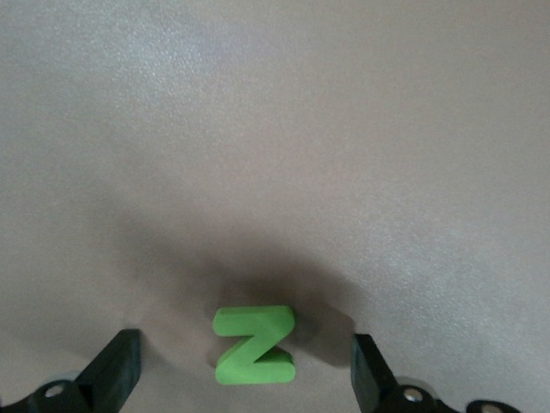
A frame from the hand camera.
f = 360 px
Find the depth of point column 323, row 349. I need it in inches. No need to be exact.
6 inches.
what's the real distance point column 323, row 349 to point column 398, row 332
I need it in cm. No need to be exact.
3 centimeters.
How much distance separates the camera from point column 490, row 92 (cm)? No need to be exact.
14 centimeters.
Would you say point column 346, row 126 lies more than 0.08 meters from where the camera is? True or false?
True.
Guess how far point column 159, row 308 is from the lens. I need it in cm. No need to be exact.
14 centimeters.
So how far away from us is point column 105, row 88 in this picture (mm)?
129 millimeters.
